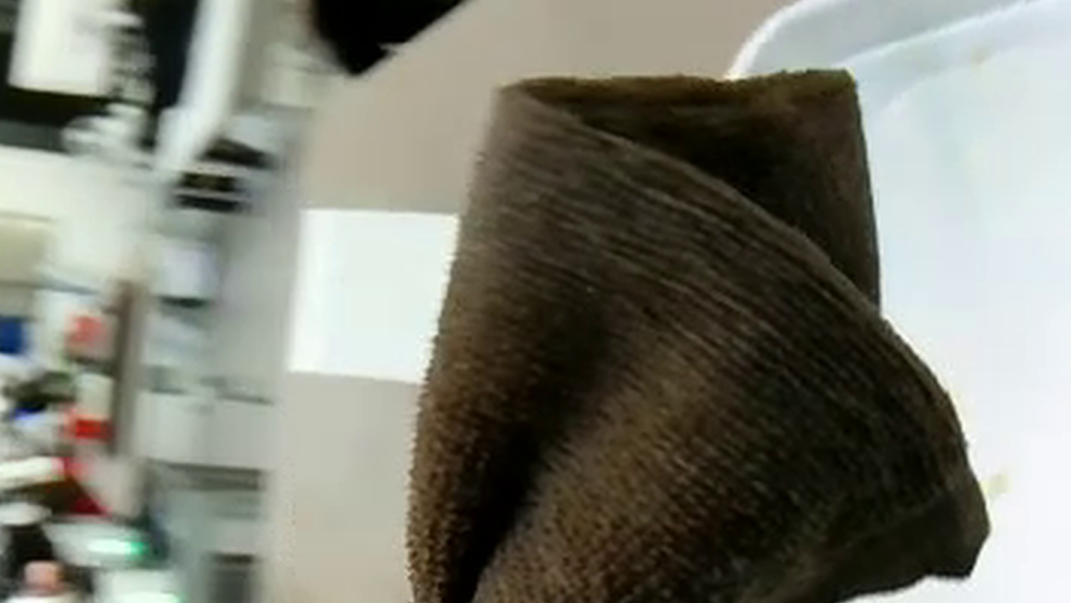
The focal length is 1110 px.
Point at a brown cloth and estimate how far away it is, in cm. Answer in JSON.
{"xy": [689, 449], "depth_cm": 10.7}
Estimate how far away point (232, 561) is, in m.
2.641
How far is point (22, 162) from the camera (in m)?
5.171
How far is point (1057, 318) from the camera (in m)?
0.290
